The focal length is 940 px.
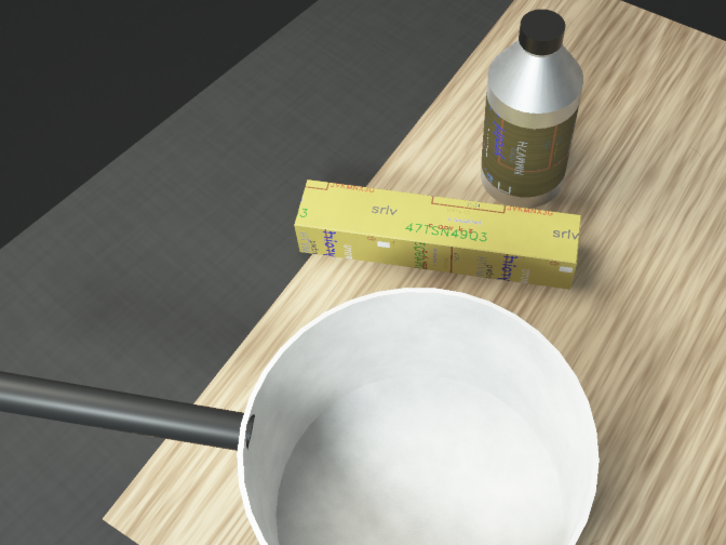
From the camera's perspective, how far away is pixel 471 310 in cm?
57.5

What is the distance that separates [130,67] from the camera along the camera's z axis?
1.72 metres

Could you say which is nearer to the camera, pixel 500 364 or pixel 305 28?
pixel 500 364

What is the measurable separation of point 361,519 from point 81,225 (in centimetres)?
33.1

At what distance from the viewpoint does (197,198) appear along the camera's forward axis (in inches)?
30.00

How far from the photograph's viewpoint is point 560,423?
58.0 cm

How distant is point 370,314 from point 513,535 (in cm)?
17.1

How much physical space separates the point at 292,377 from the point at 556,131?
0.849ft

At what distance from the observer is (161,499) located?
0.63 metres

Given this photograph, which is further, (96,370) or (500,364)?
(96,370)

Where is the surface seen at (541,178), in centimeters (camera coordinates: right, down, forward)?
(13.6, -7.1, 70.6)

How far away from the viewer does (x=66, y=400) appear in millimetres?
527

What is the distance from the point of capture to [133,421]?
0.53 meters

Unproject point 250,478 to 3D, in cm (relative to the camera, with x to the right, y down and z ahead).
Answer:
(-6.4, 11.7, 53.5)

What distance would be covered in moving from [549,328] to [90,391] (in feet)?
1.07

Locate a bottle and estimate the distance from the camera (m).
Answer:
[530,114], 0.643 m

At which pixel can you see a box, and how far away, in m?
(439,234), 0.683 m

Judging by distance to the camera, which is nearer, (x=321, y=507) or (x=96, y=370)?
(x=321, y=507)

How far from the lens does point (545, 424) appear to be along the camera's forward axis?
0.61 meters
